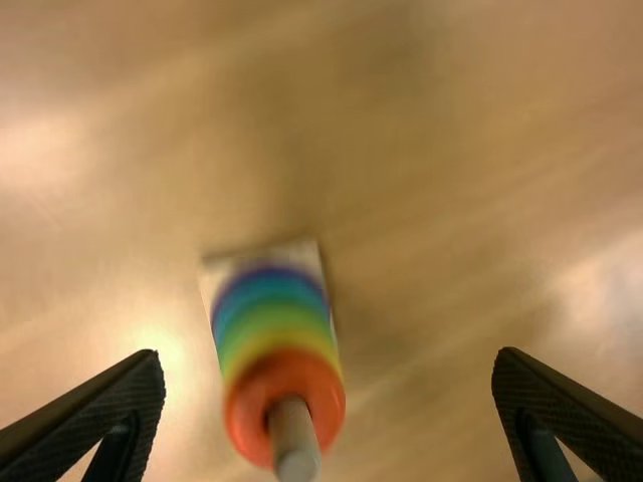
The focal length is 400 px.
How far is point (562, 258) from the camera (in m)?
0.339
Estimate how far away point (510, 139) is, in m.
0.320
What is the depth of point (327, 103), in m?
0.289
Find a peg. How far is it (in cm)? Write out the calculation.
Pixel: (293, 442)
Opposite edges: (271, 443), (316, 437)
Apparent size = √((316 - 271)² + (443 - 437)²) = 45 px
Real size ≈ 1.4 cm
Distance = focal length · real size / apparent size = 400 · 1.4 / 45 = 12.4 cm
